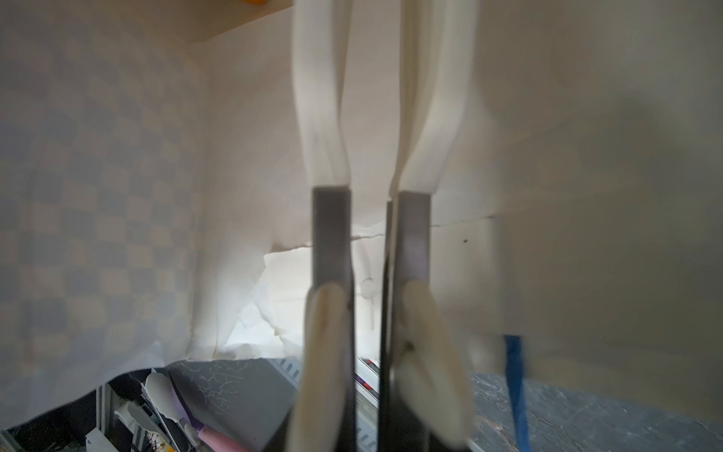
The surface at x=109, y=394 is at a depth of 55.6 cm.
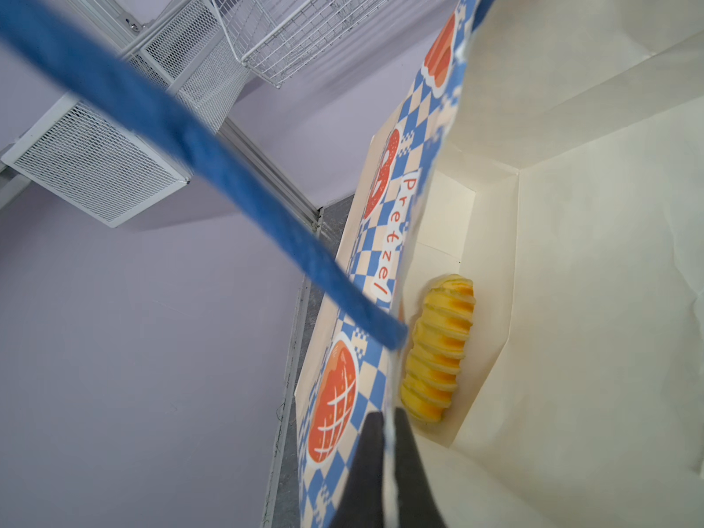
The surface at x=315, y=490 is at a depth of 12.0 cm.
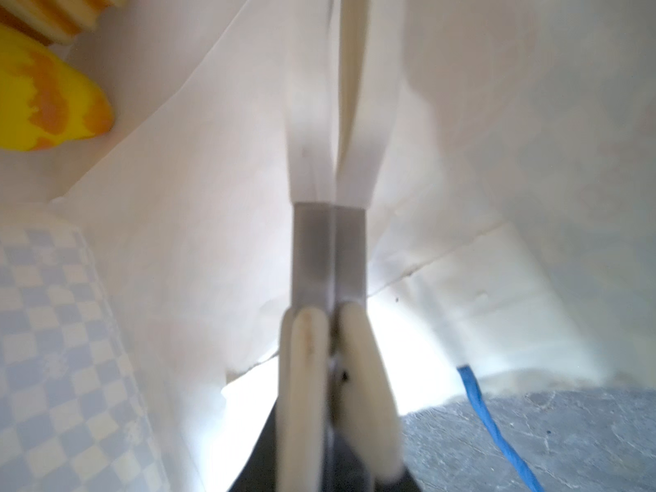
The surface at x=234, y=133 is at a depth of 15.1 cm.
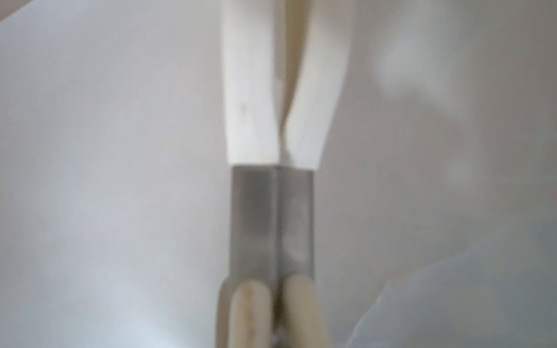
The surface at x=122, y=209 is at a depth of 11.3 cm.
